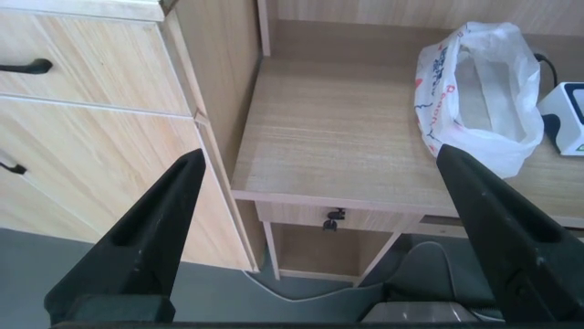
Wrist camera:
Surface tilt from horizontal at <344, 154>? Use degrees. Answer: 0°
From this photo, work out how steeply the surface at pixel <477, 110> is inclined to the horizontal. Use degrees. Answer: 4°
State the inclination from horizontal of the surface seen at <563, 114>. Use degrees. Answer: 88°
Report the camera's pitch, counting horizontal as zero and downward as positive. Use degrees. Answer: 56°
